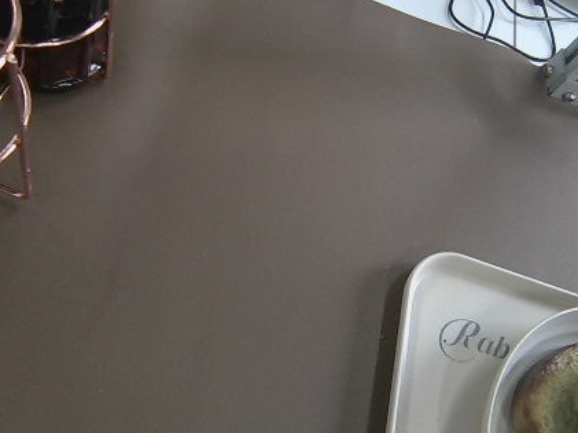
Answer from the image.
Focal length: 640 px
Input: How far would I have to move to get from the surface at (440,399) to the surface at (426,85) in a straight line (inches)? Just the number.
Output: 8.5
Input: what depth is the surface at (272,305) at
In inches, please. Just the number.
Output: 13.6
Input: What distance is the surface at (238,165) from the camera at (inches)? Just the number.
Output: 14.8
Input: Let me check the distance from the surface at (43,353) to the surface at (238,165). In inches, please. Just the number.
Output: 5.6
